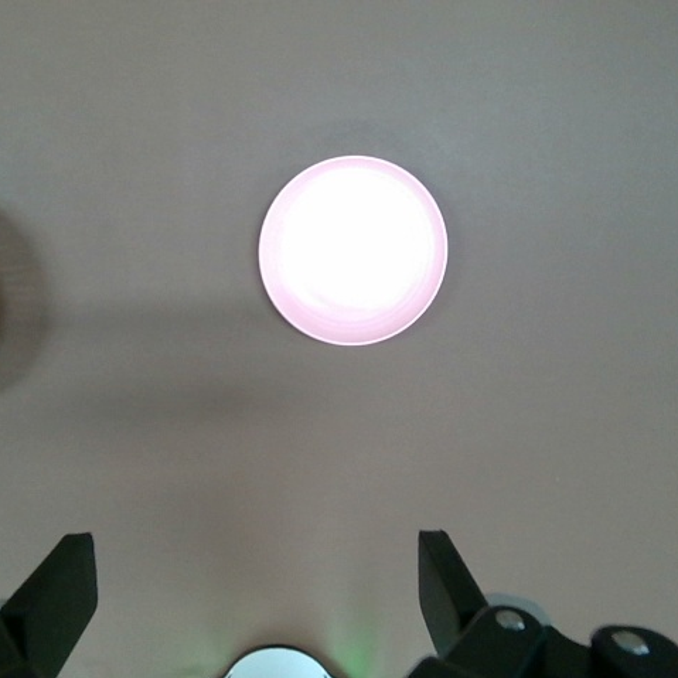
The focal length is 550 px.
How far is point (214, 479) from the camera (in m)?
0.659
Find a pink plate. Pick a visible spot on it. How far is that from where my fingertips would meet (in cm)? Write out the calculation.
Where the fingertips would meet: at (257, 541), depth ≈ 16.4 cm
Pink plate: at (354, 248), depth ≈ 59.0 cm
Forward = object depth - fingertip depth = 59.0 - 16.4 = 42.6 cm
Right of the fingertips ≈ 7.6 cm
Down from the fingertips ≈ -16.0 cm
Straight-line distance = √(forward² + right² + down²) = √(42.6² + 7.6² + (-16.0)²) = 46.1 cm
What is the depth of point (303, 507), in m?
0.664
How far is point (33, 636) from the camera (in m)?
0.115
